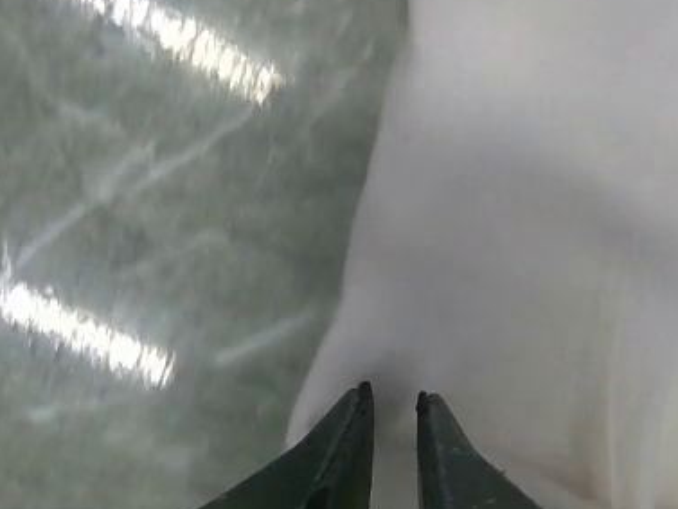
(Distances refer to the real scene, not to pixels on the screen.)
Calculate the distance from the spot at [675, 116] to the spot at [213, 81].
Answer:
10.4 centimeters
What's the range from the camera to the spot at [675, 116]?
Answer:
15.8 centimeters
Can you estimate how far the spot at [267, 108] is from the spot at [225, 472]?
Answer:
8.6 centimeters
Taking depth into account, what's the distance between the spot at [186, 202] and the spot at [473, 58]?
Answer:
7.1 centimeters
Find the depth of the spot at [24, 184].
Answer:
15.8 centimeters
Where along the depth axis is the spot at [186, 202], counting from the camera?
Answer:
16.1 centimeters
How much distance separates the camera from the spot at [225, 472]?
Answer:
17.0 centimeters
